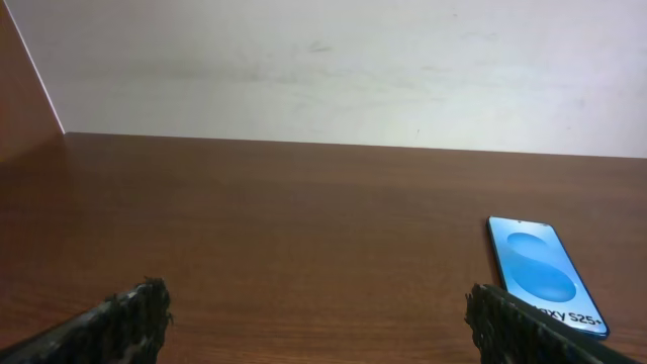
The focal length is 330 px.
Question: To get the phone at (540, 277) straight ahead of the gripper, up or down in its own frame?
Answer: down

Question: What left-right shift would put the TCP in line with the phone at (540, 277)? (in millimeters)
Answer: right: 218mm

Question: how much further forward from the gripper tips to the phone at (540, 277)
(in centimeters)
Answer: 18.2cm

